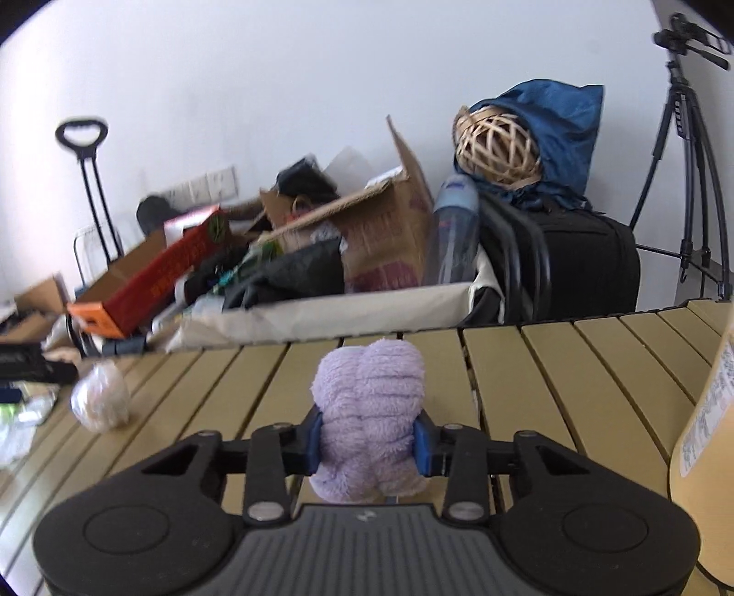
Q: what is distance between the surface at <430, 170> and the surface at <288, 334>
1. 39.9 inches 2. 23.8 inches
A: 2
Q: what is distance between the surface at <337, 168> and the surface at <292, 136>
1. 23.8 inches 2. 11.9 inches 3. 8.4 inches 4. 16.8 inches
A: 3
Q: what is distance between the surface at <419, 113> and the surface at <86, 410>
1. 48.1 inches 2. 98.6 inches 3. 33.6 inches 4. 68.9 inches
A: 3
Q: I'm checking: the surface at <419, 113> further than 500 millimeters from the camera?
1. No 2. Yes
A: 2
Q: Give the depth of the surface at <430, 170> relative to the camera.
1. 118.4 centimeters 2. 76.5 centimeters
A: 2
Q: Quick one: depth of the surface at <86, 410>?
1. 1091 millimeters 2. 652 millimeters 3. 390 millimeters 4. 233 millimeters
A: 4
